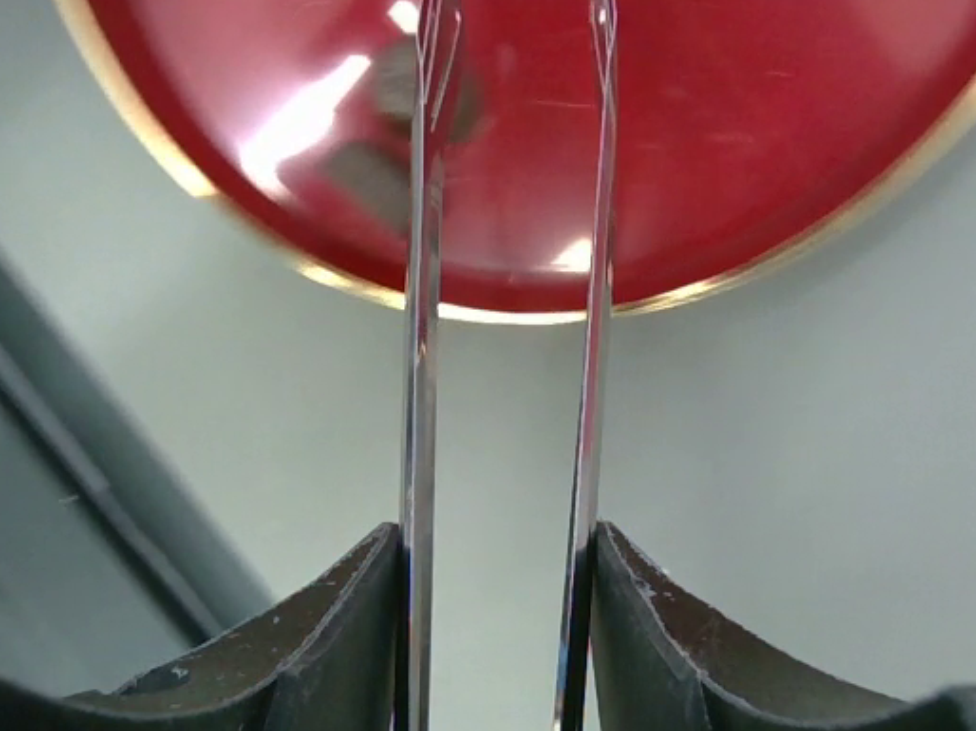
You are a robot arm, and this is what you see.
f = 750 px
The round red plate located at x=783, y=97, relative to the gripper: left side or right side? Pretty sure it's right.
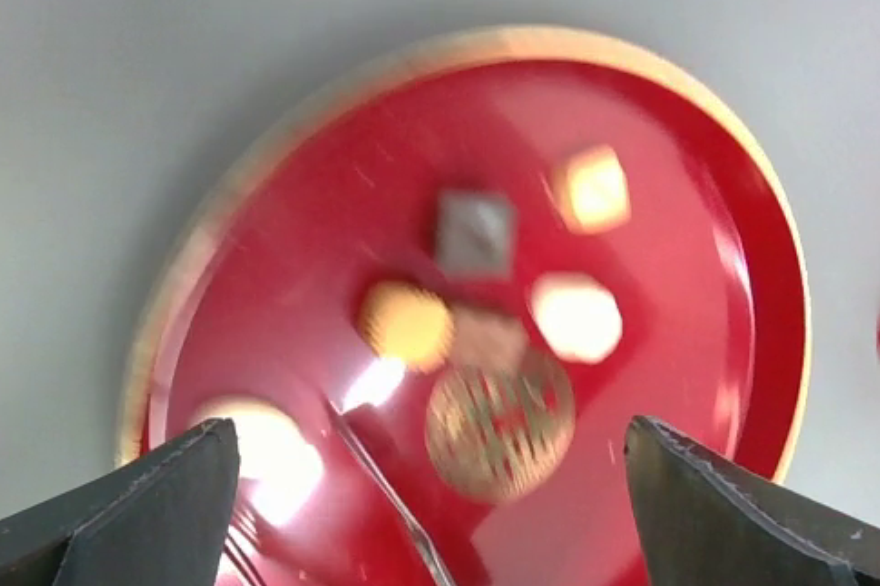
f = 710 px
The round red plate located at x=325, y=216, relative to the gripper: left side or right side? Pretty sure it's left.
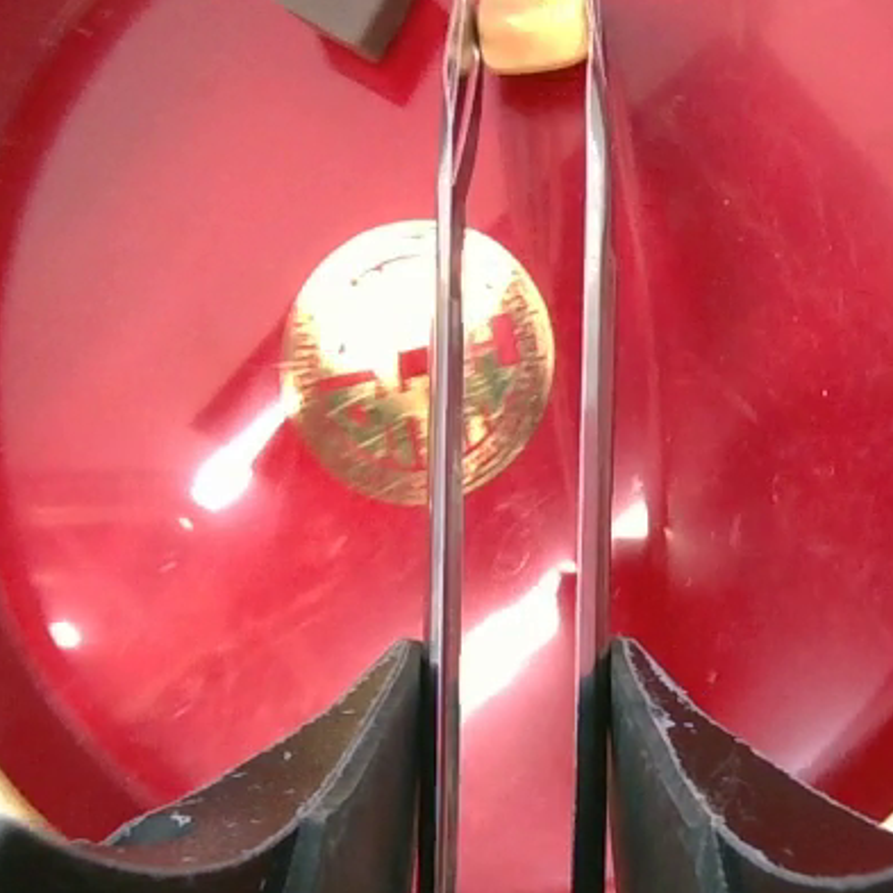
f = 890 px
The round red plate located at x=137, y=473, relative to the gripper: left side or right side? Pretty sure it's left.
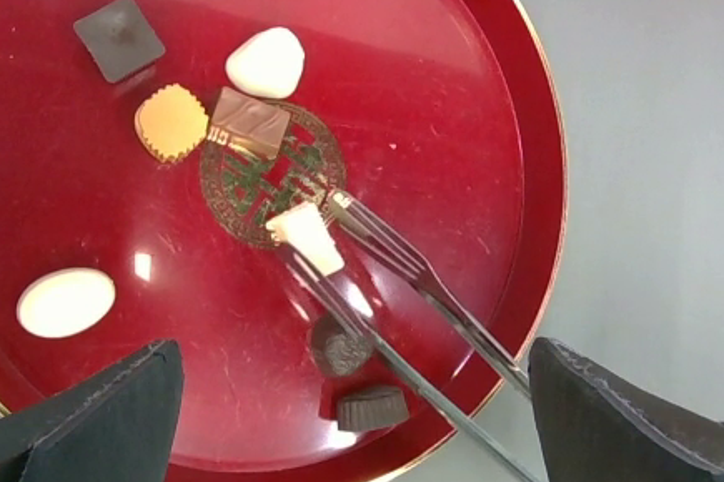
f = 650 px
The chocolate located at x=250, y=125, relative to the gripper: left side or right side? Pretty sure it's left.
